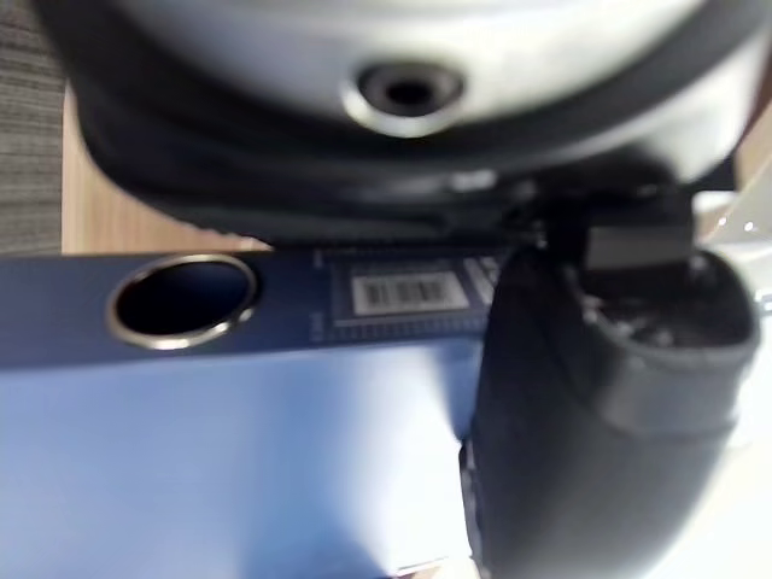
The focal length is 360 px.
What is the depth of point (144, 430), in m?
0.055
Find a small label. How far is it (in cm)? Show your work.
Position in the image: (432, 290)
Edge pixels: (352, 296), (462, 290)
Size in pixels = sqrt((462 - 352)**2 + (296 - 290)**2) = 110 px
Actual size ~ 1.8 cm
Depth = focal length * actual size / size in pixels = 360 * 1.8 / 110 = 5.9 cm
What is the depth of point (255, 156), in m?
0.041
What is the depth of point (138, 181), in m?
0.047
